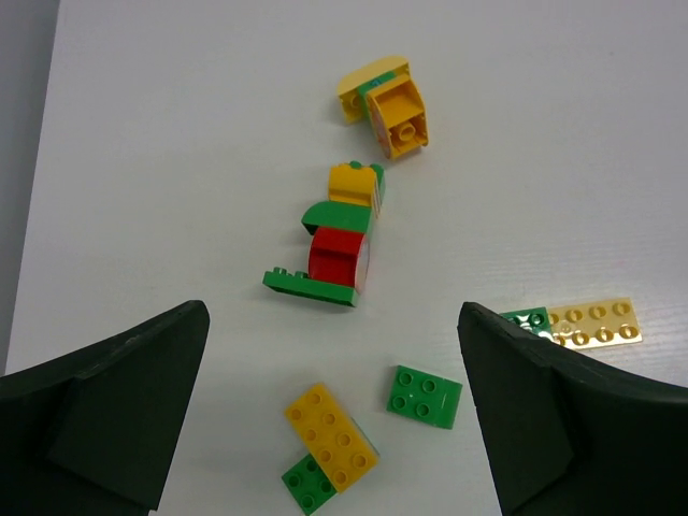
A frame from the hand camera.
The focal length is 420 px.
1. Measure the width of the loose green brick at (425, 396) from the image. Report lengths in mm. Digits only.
32
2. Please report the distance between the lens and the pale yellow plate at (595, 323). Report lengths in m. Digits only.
0.288
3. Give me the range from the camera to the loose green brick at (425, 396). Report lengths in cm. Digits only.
28.1
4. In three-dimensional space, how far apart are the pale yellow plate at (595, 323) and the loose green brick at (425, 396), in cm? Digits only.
12.9
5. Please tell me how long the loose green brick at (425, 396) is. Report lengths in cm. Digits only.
4.6
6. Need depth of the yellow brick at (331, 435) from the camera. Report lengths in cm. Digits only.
27.4
